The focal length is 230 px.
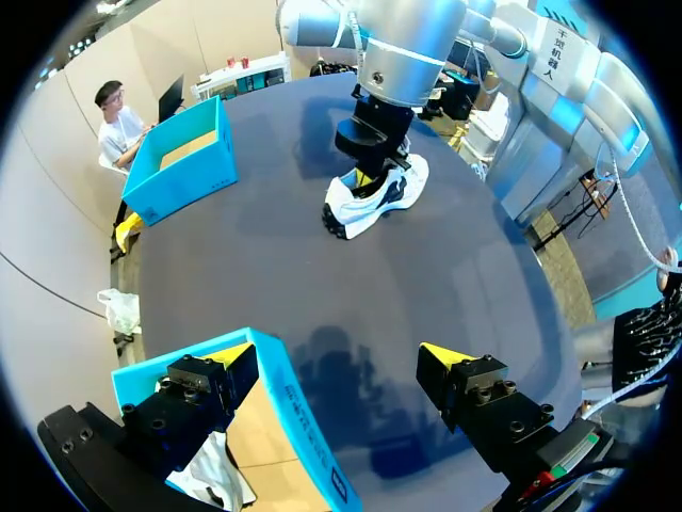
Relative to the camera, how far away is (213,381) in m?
0.06

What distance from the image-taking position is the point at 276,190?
0.50 meters

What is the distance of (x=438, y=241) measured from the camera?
446 mm

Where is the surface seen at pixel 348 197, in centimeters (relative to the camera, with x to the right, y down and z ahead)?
(1.8, -11.0, 38.2)

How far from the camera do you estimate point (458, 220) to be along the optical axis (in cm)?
47.0

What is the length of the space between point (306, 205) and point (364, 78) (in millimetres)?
308

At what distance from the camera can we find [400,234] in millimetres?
453

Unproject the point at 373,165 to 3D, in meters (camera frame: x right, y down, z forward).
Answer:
(0.059, -0.164, 0.360)

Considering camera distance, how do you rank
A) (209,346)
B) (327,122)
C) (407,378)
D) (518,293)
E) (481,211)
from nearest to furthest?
1. (209,346)
2. (407,378)
3. (518,293)
4. (481,211)
5. (327,122)

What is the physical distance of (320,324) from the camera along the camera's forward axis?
37.6 cm

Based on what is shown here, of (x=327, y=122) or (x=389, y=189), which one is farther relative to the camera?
(x=327, y=122)

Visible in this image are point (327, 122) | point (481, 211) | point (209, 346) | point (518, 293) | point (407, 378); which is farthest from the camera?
point (327, 122)

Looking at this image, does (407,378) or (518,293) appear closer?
(407,378)

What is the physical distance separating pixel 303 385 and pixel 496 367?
1.106 ft

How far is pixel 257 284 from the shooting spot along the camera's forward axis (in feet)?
1.33

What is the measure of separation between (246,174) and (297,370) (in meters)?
0.49

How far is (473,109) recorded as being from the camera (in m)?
1.92

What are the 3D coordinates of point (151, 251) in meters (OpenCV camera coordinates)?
(-0.486, -0.026, 0.436)

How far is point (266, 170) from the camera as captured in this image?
53.5 centimetres

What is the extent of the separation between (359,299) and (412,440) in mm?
283

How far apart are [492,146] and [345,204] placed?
167.6 centimetres

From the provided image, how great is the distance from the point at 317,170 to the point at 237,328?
40.6 centimetres

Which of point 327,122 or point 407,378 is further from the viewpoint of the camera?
point 327,122
